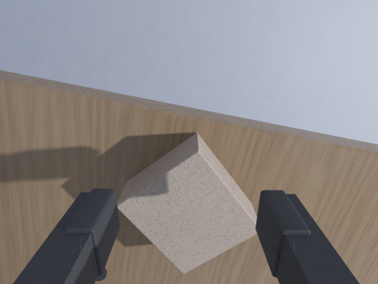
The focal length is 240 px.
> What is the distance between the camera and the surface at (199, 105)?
843 millimetres
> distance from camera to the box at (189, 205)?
147 millimetres
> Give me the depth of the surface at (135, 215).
150 millimetres
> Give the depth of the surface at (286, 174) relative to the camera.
175 millimetres
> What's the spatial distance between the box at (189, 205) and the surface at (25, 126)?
125 millimetres
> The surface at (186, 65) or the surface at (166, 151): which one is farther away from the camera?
the surface at (186, 65)
